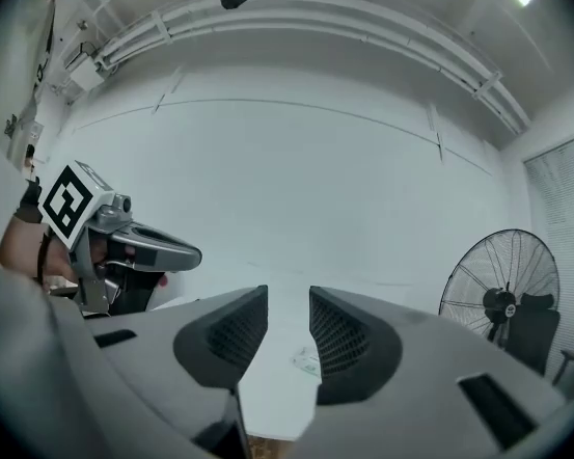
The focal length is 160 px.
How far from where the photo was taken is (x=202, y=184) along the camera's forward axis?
0.880 meters

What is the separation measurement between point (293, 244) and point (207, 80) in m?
1.542

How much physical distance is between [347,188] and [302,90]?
32.05 inches

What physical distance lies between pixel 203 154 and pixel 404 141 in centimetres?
139.3

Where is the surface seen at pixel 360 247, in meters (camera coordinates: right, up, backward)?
(0.415, -0.108, -0.840)

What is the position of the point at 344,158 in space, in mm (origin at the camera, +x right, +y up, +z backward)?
(349, 428, -861)

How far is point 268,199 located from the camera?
0.864m

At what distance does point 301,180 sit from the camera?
2.831ft

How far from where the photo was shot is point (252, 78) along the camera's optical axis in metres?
0.908

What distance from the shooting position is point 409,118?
87.3cm

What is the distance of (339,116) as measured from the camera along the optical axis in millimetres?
871

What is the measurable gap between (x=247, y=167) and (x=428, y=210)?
3.965 ft

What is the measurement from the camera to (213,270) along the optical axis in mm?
863

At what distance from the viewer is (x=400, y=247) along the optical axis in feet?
2.723

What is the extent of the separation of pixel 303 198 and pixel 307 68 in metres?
1.168

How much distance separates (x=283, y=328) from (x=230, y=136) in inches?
47.32

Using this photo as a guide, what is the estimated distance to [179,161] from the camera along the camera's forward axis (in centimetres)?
89.2

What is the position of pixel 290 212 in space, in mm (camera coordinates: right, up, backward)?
(17, 94, -859)
